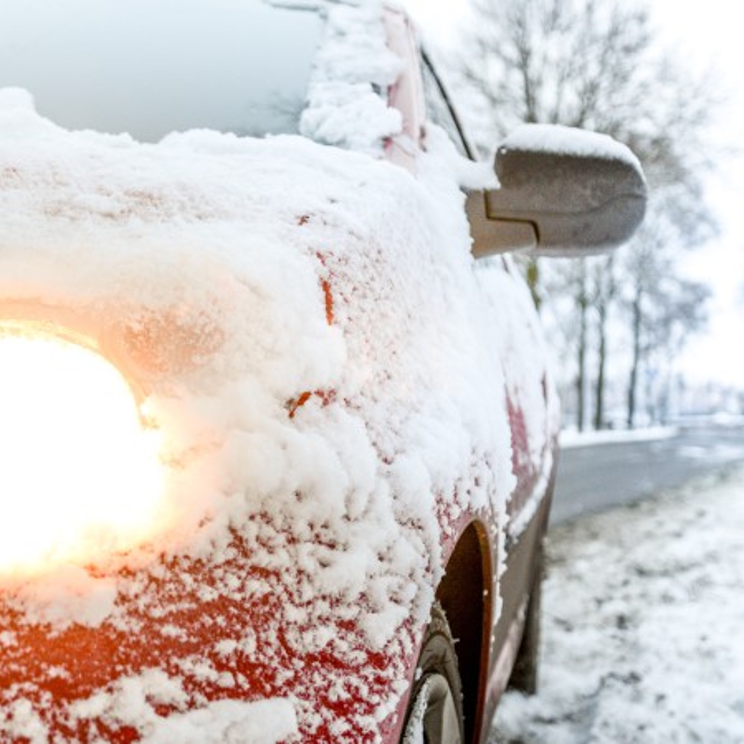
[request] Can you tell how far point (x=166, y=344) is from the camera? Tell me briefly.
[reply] Somewhere near 0.996 metres.
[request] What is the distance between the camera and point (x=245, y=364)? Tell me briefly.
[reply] About 1.003 metres from the camera.
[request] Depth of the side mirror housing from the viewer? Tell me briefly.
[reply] It's 1.207 metres away.
